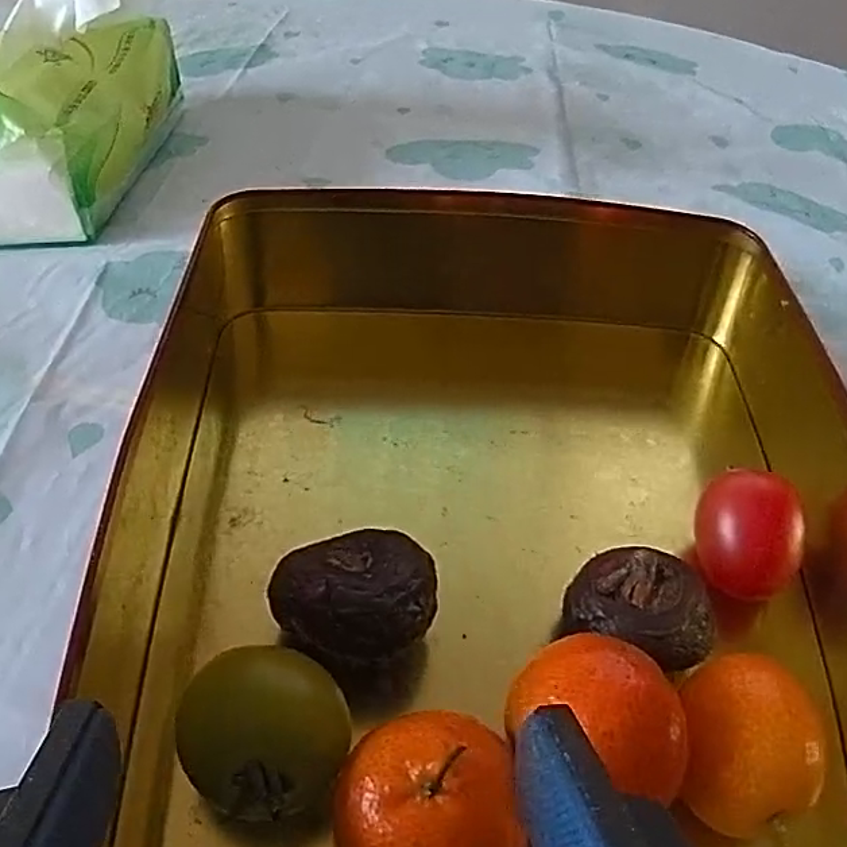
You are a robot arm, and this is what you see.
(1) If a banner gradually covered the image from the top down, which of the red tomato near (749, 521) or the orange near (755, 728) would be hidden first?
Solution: The red tomato.
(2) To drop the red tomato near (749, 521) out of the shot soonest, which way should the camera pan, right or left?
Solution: Left.
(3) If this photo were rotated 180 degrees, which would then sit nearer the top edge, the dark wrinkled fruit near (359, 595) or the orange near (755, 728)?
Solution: The orange.
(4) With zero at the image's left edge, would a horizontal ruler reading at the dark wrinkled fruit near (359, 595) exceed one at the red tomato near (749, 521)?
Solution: No.
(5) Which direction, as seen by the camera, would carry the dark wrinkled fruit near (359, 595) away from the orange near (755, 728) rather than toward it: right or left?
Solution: Left.
